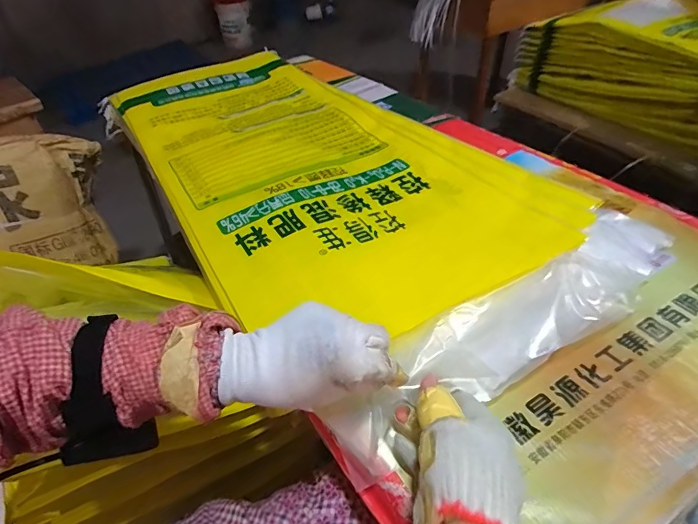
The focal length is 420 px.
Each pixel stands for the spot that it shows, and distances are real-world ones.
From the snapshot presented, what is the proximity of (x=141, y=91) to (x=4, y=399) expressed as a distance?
2.645 ft

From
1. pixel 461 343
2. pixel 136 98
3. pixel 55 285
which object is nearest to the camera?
pixel 461 343

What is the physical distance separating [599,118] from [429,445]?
1.815m

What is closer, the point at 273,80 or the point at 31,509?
the point at 31,509

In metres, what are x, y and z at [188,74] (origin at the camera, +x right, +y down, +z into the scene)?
(-0.366, -0.427, 0.932)

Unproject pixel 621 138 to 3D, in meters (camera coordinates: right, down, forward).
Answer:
(0.970, -0.445, 1.614)

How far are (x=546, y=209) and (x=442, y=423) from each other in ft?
1.154

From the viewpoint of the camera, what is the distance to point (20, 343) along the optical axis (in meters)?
0.265

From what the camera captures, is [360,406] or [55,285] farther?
[55,285]

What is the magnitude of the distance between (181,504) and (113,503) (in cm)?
8.7

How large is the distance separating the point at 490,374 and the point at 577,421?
7.6 cm

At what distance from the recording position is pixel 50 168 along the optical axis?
0.955 m

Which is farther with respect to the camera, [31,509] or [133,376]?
[31,509]

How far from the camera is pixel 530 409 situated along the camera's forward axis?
15.00 inches

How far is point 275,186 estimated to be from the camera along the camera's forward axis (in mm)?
598

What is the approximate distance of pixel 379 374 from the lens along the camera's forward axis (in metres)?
0.312

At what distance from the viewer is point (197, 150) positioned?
0.702 m

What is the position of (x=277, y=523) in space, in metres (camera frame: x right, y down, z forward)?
(-0.072, 0.260, 0.418)

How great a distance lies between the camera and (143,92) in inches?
34.54

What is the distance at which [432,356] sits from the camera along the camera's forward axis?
14.99 inches

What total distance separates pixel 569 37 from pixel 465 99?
0.587 meters

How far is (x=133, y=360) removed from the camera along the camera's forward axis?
28.4 cm

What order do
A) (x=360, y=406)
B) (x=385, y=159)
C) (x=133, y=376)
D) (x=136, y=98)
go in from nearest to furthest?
(x=133, y=376) → (x=360, y=406) → (x=385, y=159) → (x=136, y=98)
